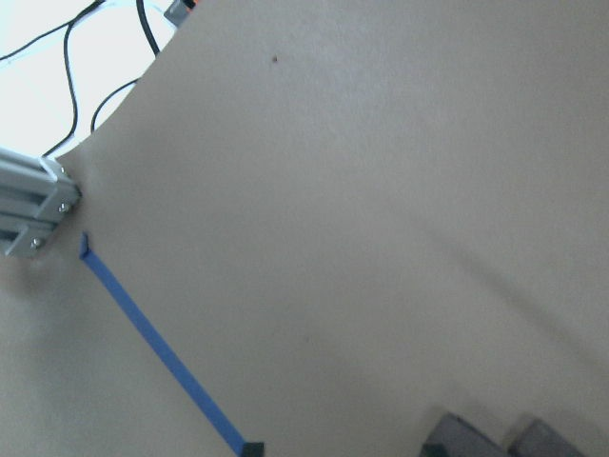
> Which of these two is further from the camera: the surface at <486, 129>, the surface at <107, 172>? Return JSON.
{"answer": "surface at <107, 172>"}
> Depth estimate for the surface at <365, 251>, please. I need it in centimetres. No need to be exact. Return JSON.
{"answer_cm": 27}
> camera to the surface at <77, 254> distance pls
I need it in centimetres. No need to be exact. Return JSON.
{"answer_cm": 33}
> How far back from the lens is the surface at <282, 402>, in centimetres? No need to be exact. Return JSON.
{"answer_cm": 27}
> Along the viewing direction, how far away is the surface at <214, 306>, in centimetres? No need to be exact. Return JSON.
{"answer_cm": 29}
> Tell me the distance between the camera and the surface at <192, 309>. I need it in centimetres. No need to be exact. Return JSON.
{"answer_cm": 29}
